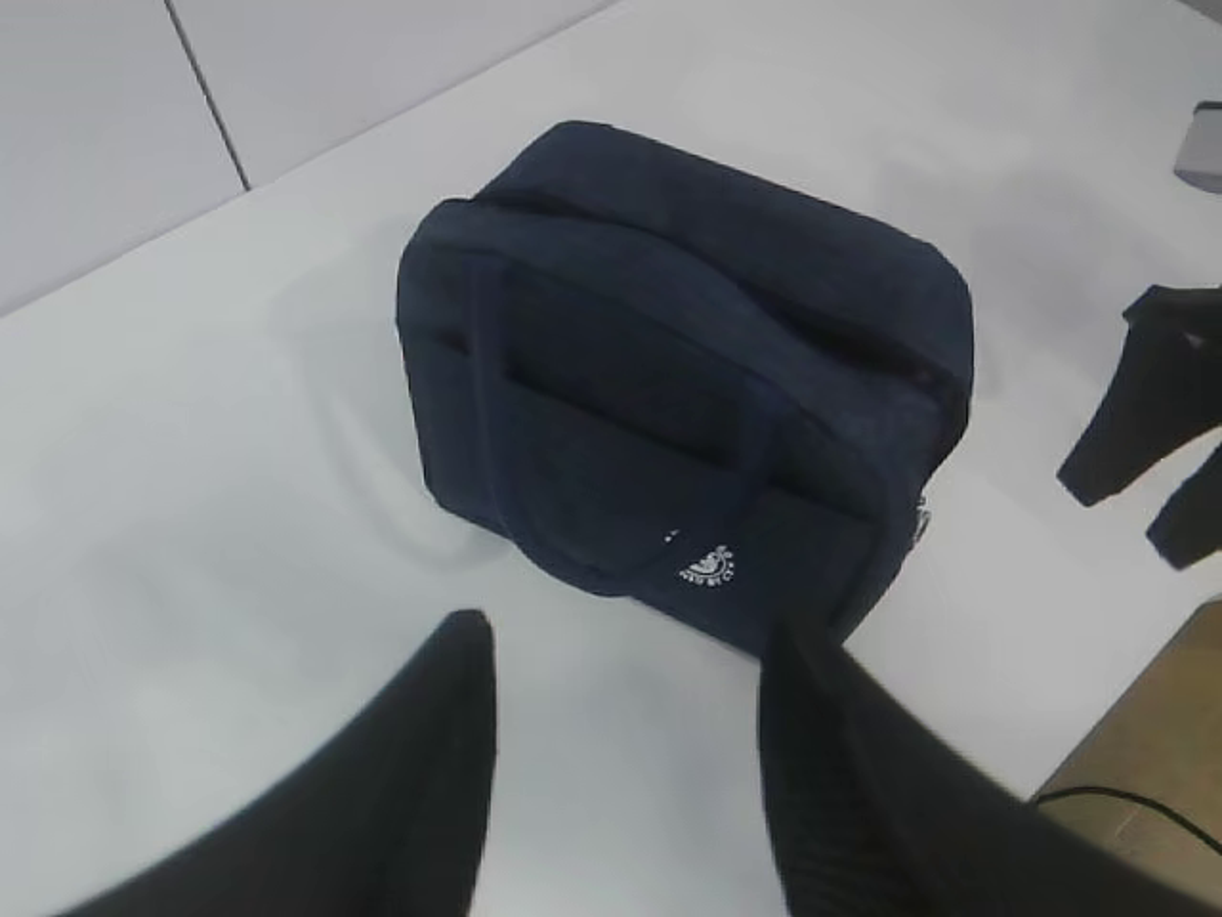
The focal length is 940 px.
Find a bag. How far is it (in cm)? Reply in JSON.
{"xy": [690, 377], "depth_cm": 34.7}
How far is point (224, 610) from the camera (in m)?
0.482
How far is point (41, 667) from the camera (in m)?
0.463
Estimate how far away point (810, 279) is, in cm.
37.1
